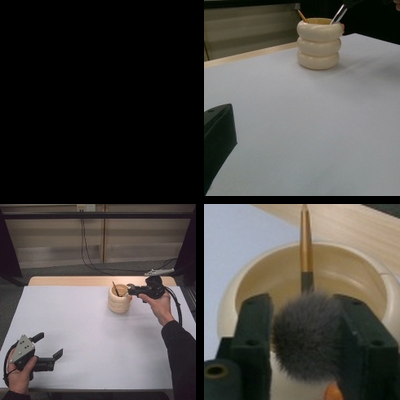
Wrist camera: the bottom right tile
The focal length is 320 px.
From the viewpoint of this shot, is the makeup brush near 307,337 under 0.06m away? no
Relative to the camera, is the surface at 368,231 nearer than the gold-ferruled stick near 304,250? no
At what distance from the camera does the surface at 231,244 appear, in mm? about 351mm
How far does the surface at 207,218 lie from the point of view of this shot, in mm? about 388mm
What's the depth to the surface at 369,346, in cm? about 7.4cm
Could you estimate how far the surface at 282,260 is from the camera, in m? about 0.194m
